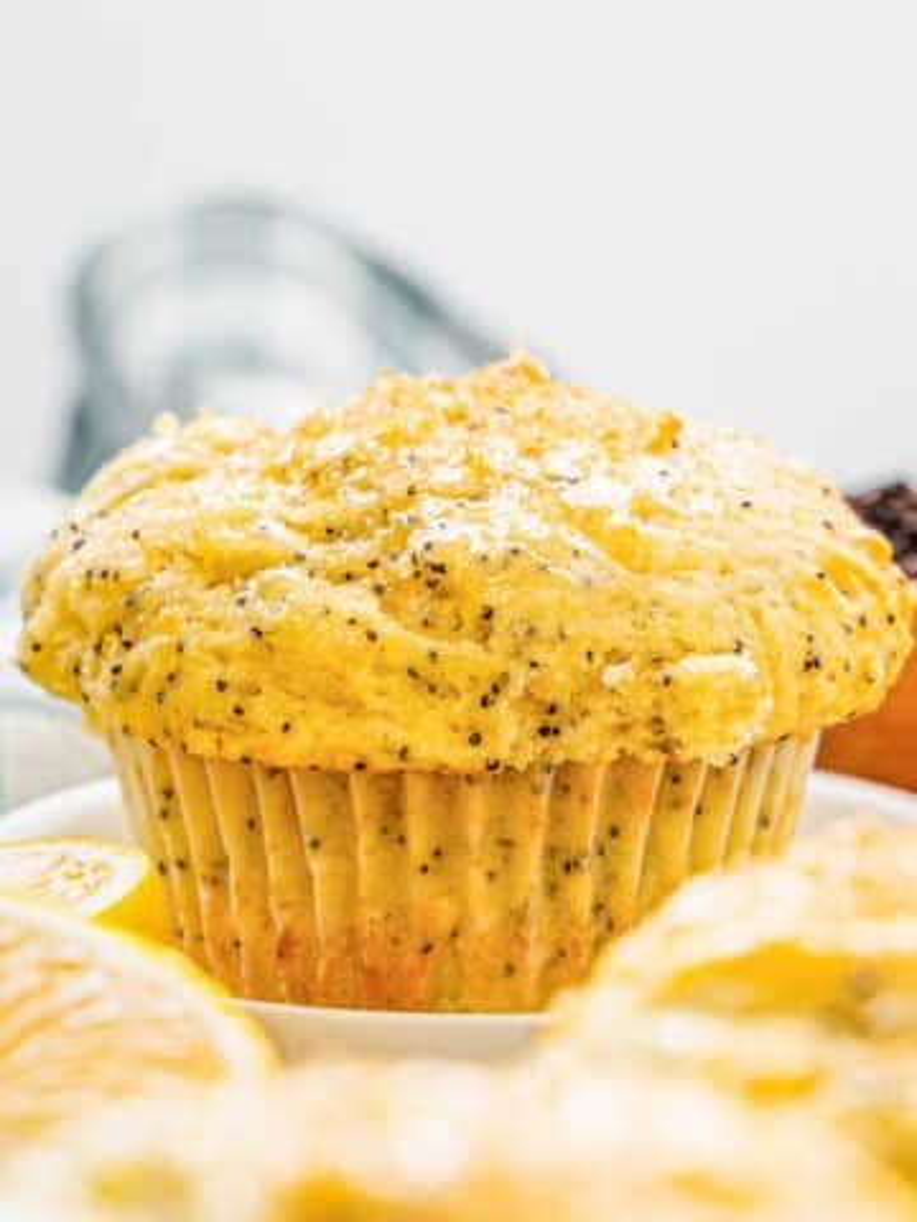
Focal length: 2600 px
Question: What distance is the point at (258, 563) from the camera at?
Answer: 245 millimetres

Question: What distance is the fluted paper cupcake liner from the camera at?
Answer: 248 millimetres

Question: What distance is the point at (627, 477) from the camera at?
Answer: 250 millimetres

